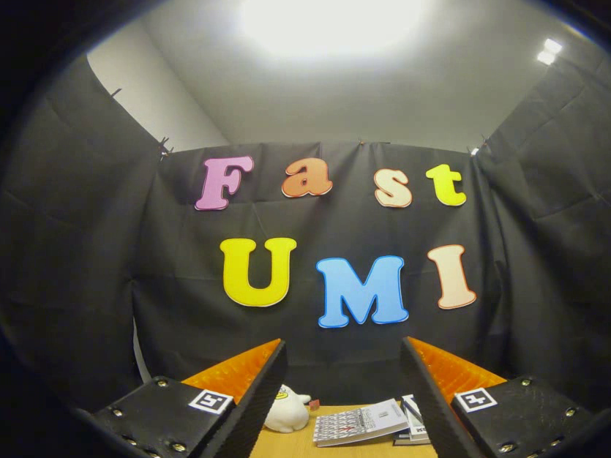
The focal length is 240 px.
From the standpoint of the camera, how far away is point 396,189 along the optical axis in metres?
1.024

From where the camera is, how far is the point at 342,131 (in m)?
2.488

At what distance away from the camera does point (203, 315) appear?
88.0 cm

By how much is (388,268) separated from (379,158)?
632 mm

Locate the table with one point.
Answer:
(295, 454)

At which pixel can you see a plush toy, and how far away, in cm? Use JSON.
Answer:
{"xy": [287, 410], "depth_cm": 45.6}

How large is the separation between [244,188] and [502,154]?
119.5cm

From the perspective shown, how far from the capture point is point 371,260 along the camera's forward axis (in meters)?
0.921

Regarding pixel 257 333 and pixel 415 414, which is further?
pixel 257 333

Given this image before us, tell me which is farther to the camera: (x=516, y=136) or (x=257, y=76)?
(x=257, y=76)

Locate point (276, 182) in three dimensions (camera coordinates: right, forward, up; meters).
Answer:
(-0.141, 1.105, 0.249)

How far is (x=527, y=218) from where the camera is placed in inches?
23.66

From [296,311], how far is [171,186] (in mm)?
936

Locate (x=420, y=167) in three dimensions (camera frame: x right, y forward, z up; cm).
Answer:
(55.7, 106.7, 36.4)

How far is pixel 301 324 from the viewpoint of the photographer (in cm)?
85.5

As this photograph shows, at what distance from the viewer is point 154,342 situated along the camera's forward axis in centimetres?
81.8

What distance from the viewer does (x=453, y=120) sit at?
1.960 m

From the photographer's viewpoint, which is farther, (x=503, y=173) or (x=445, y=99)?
(x=445, y=99)

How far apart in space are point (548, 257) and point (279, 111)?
2.656m
